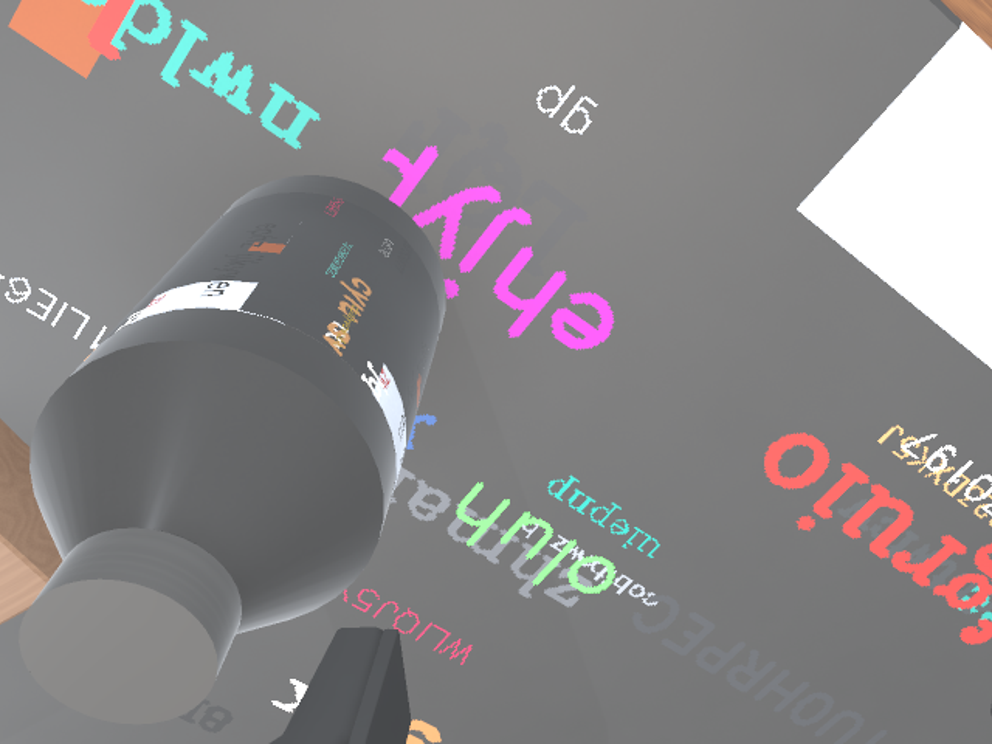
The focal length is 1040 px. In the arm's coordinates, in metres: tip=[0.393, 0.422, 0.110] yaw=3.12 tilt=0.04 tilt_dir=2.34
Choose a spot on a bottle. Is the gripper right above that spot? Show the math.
Bottle: at (230, 445)
Spot straight below the gripper: (644, 242)
Error right in the picture ≈ -0.077 m
Error up in the picture ≈ 0.007 m (as if seen from straight overhead; perspective puts the point's pixel below the landing spot)
Picture right, in the arm's axes = (cos(yaw), sin(yaw)) = (cos(3.12), sin(3.12)) = (-1.000, 0.022)
Picture up, in the arm's axes = (-sin(yaw), cos(yaw)) = (-0.022, -1.000)
Move = error right * picture right + error up * picture up = -0.077 * (-1.000, 0.022) + 0.007 * (-0.022, -1.000) = (0.077, -0.009) m
Target = tip + move = (0.393, 0.422) + (0.077, -0.009) = (0.470, 0.413) m
Distance to move = sqrt(0.077^2 + (-0.009)^2) = 0.078 m
Lined up (within 0.02 m)? 0.078 >= 0.02, so no
